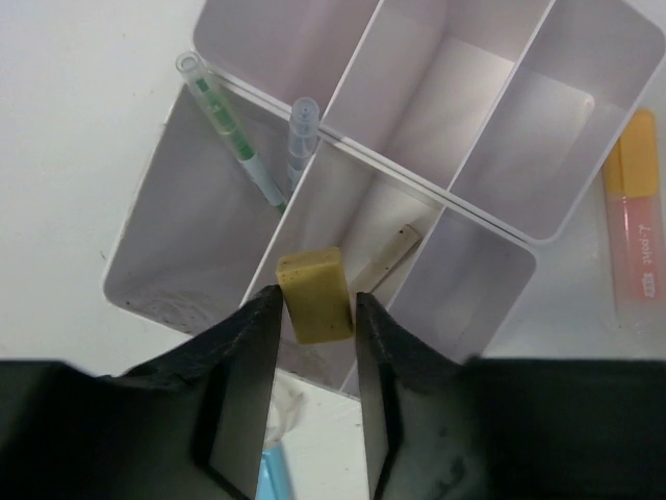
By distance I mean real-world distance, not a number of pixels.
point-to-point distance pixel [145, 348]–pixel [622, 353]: 32 cm
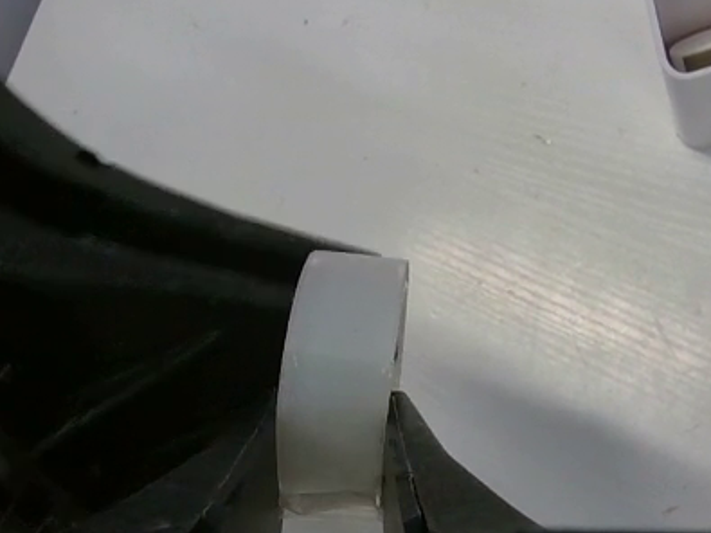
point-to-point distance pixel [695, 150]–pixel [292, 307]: 24 cm
